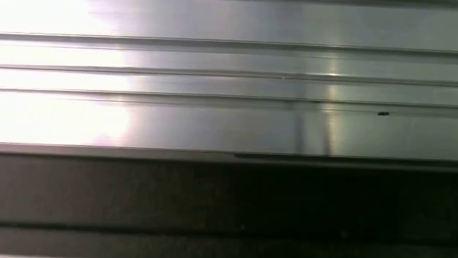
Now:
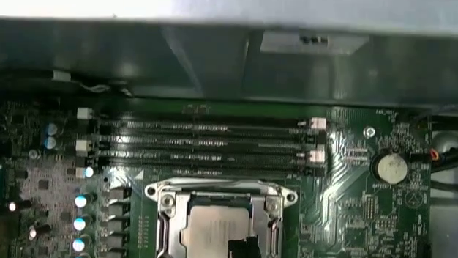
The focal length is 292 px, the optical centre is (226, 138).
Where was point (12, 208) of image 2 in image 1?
out of view
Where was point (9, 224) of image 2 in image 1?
out of view
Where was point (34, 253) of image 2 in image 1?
out of view
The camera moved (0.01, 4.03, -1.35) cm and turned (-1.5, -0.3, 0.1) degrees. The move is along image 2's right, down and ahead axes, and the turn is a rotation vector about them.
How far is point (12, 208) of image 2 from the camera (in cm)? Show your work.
In image 1: out of view, so can't triangulate
Depth ≈ 18.5 cm
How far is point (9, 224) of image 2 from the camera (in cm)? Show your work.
In image 1: out of view, so can't triangulate
Depth ≈ 19.1 cm
